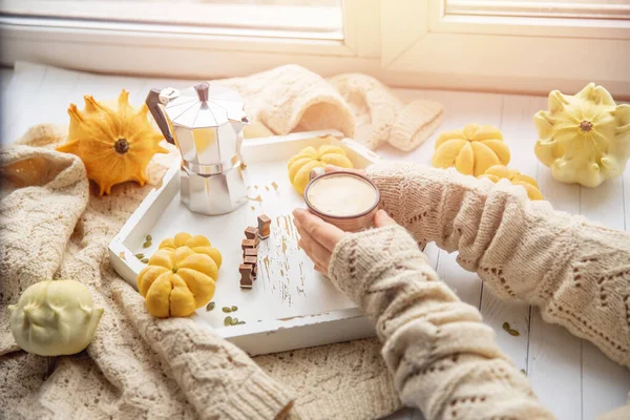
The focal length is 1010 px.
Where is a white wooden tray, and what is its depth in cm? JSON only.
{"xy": [279, 256], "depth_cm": 117.2}
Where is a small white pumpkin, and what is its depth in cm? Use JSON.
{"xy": [55, 318], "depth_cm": 105.9}
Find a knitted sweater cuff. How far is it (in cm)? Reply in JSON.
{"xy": [370, 258], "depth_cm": 103.7}
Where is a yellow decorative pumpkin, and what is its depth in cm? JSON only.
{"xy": [112, 142], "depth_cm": 125.4}
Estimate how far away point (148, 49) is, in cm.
150.9
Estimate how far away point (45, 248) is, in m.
1.157
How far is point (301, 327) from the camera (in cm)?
107.5
